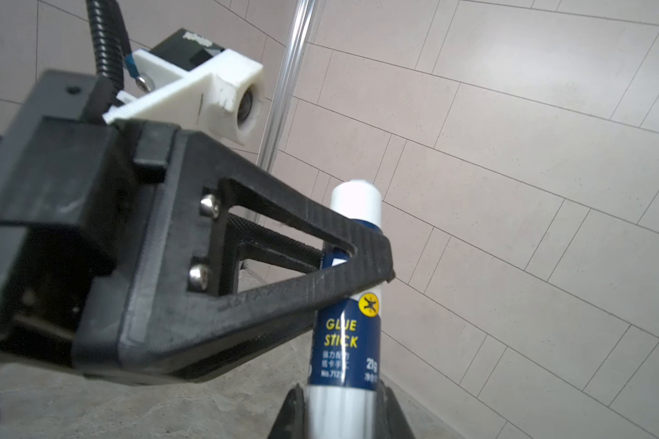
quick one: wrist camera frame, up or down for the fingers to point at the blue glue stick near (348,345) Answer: up
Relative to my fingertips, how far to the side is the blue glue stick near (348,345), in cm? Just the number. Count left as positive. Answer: -0.3
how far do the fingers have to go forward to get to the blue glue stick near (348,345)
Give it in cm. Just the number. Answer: 1.1
